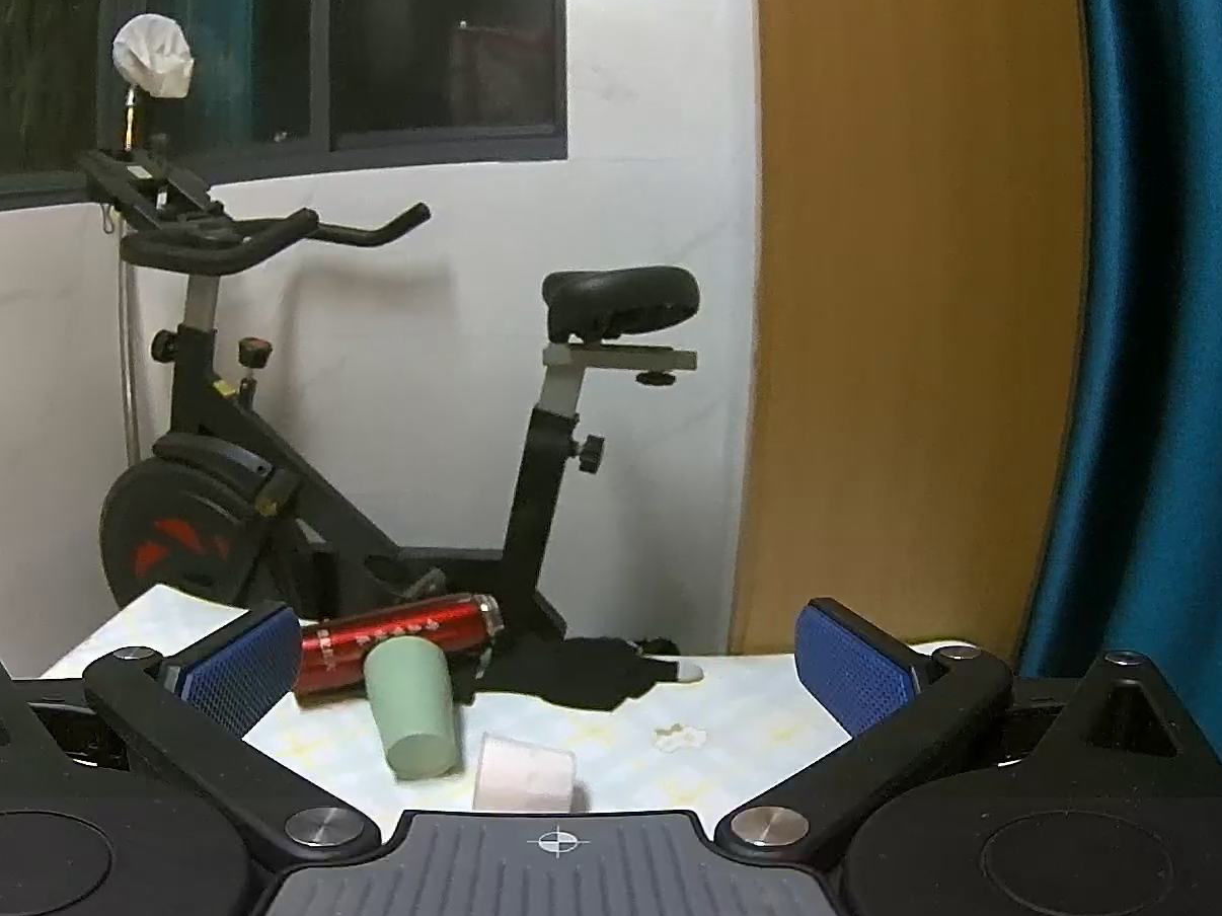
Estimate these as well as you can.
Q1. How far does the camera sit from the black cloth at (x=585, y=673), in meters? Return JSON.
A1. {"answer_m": 0.636}

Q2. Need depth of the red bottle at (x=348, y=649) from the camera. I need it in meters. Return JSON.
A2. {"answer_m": 0.592}

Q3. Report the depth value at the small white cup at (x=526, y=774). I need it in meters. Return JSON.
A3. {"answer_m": 0.456}

